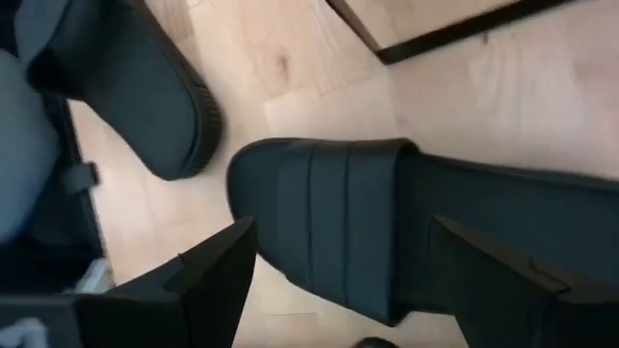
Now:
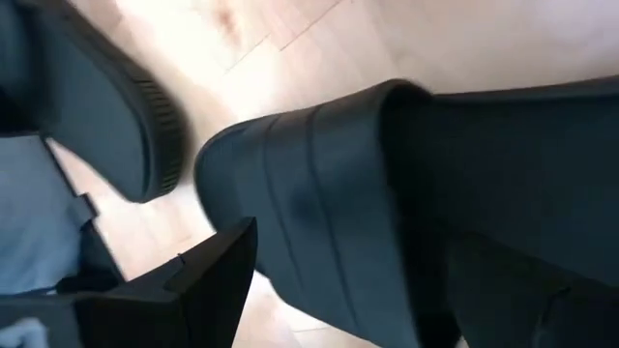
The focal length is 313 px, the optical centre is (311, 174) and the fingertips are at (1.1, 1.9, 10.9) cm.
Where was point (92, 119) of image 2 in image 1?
[143, 102]
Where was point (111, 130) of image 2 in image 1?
[161, 115]
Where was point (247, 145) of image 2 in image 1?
[294, 155]
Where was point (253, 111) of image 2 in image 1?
[286, 131]
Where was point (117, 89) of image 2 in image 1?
[180, 86]
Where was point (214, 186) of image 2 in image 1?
[245, 180]
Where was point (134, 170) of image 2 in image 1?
[174, 152]
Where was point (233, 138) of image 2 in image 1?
[275, 148]
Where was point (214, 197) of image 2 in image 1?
[241, 189]
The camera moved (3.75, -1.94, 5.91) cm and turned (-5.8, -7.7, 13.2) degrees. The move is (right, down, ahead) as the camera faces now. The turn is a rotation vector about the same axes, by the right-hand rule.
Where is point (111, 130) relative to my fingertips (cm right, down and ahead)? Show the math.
Match in image 1: (161, 115)
Lens distortion: small
Without the rotation = (161, 115) rotated by (5.8, 7.7, -13.2) degrees = (195, 116)
Shift in x = 195 - 111 = 84 px
Pixels from centre = 195 - 311 = -116 px
Depth = (focal length * move right - pixels from centre * move ahead) / shift = (313 * 3.75 - (-116) * 5.91) / 84 = (1173.75 - (-685.56)) / 84 = 1859.31 / 84 = 22.1 cm
Right of the camera ~ -14.3 cm
Down from the camera ~ -3.2 cm
From the fingertips = (right, down, depth) - fingertips = (-14.3, -3.2, 22.1) - (1.1, 1.9, 10.9) = (-15.4, -5.1, 11.2) cm
Between the fingers? no
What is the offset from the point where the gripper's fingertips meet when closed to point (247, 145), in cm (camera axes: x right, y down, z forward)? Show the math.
Match in image 1: (294, 155)
Lens distortion: small
Without the rotation = (294, 155) rotated by (5.8, 7.7, -13.2) degrees = (328, 123)
Shift in x = 328 - 247 = 81 px
Pixels from centre = 328 - 311 = 17 px
Depth = (focal length * move right - pixels from centre * move ahead) / shift = (313 * 3.75 - 17 * 5.91) / 81 = (1173.75 - 100.47) / 81 = 1073.28 / 81 = 13.3 cm
Right of the camera = (x - centre x) * depth / focal length = (247 - 311) * 13.3 / 313 = -2.7 cm
Down from the camera = (y - centre y) * depth / focal length = (145 - 174) * 13.3 / 313 = -1.2 cm
From the fingertips = (right, down, depth) - fingertips = (-2.7, -1.2, 13.3) - (1.1, 1.9, 10.9) = (-3.8, -3.1, 2.4) cm
Between the fingers? no
